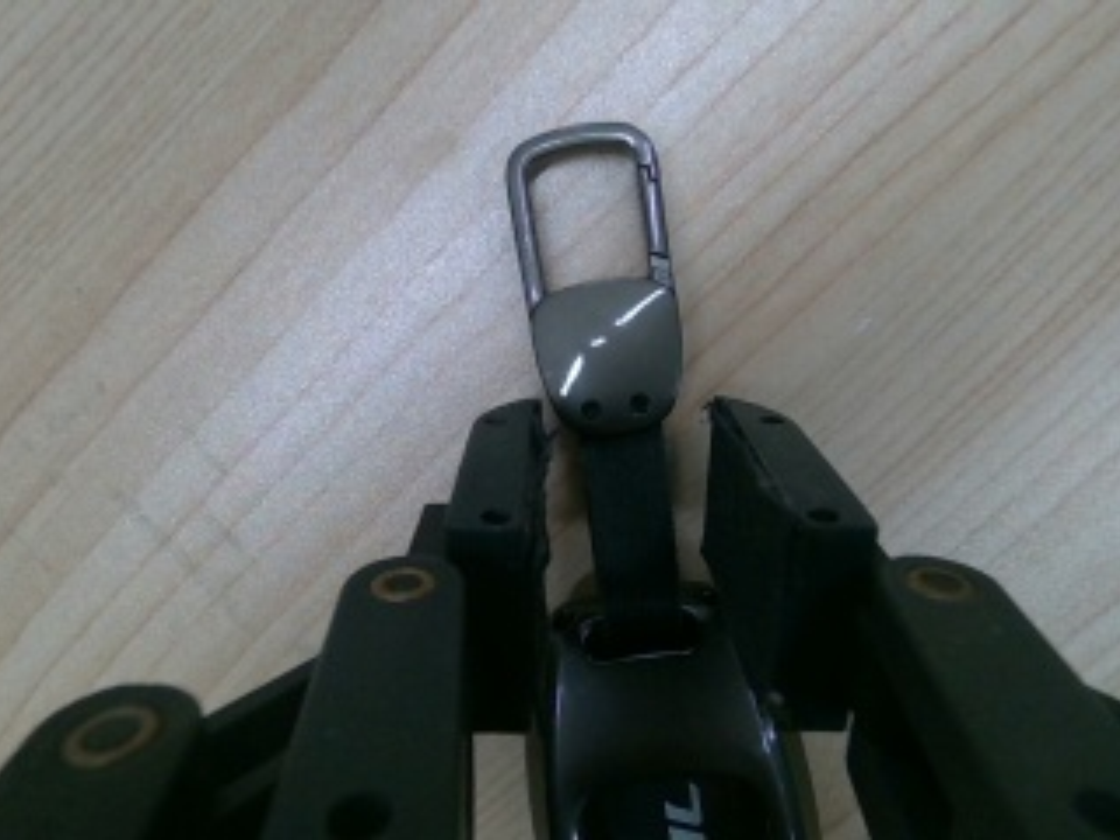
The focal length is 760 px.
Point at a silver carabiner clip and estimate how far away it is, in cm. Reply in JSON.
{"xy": [607, 334], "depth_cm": 9.0}
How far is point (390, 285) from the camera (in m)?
0.116
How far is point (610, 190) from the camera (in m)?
0.112
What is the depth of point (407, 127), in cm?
11.2
